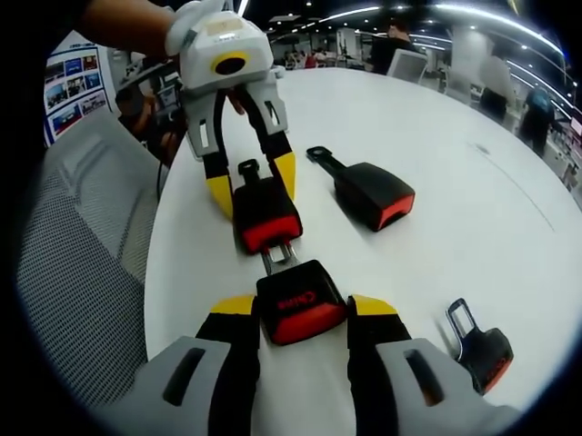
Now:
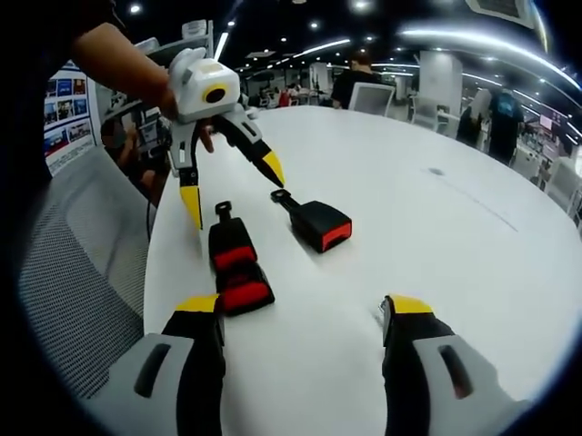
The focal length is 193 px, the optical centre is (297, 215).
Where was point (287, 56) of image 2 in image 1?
[313, 21]
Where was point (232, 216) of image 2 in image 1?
[261, 177]
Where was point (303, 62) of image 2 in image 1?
[329, 27]
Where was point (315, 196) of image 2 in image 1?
[362, 158]
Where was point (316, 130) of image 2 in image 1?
[352, 90]
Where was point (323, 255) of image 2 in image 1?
[377, 233]
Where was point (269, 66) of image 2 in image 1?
[294, 30]
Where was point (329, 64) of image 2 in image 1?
[357, 31]
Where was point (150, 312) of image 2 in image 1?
[154, 300]
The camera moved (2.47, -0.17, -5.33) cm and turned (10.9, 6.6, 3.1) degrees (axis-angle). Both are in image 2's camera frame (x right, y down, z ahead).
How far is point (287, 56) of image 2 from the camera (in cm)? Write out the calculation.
Same point in image 1: (313, 21)
Lens distortion: too large to triangulate
Depth ≈ 453.5 cm
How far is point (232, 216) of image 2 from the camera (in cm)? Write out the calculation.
Same point in image 1: (261, 177)
Lens distortion: small
With the camera's turn undone = (261, 177) rotated by (-10.9, -6.6, -3.1) degrees = (237, 216)
Disparity in x = 237 − 232 = 5 px, too small to triangulate
Depth ≈ 28.9 cm
